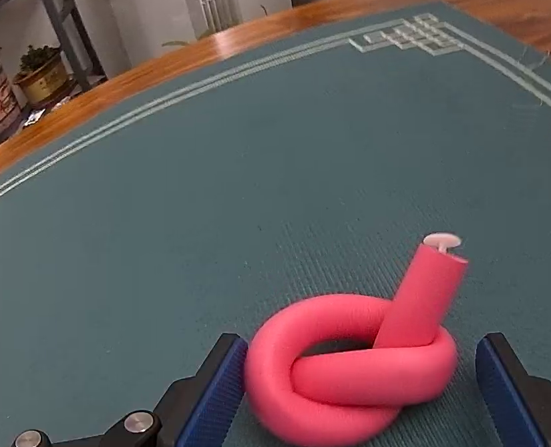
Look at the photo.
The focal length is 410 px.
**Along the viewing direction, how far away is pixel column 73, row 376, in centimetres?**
Approximately 15.8 cm

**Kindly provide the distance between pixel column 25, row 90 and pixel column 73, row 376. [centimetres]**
Approximately 125.1 cm

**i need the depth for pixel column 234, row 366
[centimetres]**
Approximately 11.1 cm

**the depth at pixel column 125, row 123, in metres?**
Approximately 0.295 m

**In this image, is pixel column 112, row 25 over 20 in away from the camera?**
Yes

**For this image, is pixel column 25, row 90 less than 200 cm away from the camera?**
Yes

